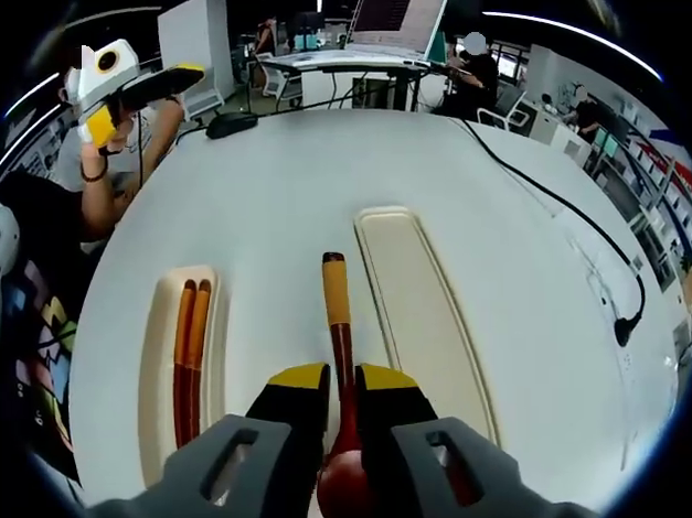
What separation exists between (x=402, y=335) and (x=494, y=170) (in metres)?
0.301

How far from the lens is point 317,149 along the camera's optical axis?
27.9cm

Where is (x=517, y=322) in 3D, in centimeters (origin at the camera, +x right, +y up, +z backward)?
(13.0, -4.8, -13.7)

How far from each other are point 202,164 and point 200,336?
258 millimetres

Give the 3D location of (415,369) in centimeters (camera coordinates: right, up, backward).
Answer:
(4.1, -6.4, -12.0)

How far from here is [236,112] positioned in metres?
0.331

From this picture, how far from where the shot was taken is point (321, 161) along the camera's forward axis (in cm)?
25.8

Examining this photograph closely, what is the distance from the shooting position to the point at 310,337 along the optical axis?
0.132m

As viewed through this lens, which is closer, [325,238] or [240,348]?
[240,348]

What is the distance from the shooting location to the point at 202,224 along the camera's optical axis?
190mm

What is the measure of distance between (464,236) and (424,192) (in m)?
0.066

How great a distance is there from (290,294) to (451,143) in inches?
13.68

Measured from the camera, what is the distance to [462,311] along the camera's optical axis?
0.141 meters

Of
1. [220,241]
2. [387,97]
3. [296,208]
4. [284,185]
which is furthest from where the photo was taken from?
[387,97]

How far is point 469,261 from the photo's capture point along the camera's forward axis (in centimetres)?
17.1

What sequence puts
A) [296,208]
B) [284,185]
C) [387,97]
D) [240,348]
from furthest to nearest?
[387,97] → [284,185] → [296,208] → [240,348]

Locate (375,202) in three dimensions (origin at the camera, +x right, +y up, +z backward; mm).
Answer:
(28, 53, -211)

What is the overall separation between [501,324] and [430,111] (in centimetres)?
192.4

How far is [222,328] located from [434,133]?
0.410 metres

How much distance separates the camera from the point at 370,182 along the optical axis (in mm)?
232

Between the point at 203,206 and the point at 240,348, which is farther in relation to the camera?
the point at 203,206

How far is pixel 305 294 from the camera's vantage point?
0.494 ft

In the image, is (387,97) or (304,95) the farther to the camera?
(387,97)
